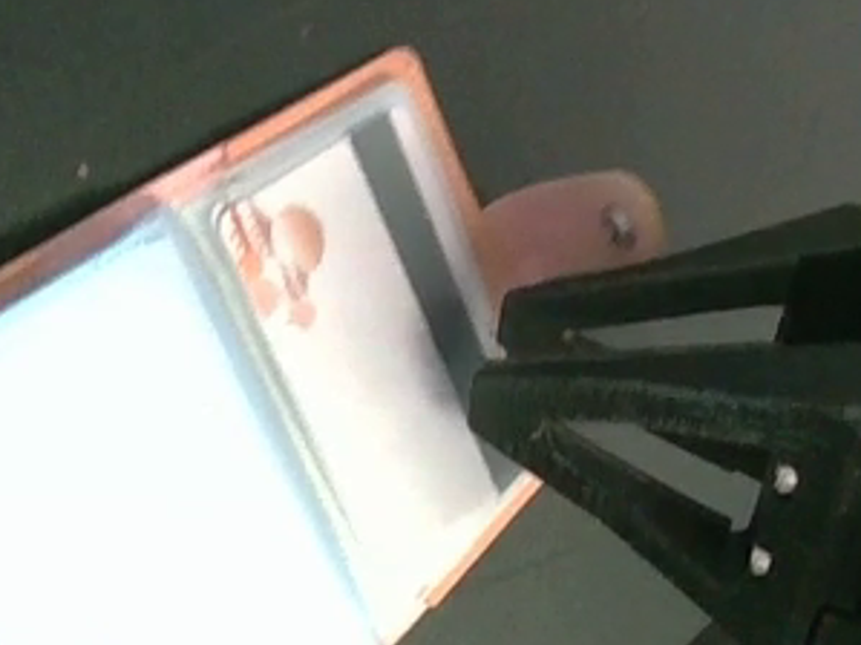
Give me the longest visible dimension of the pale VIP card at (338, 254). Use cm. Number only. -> 8.7
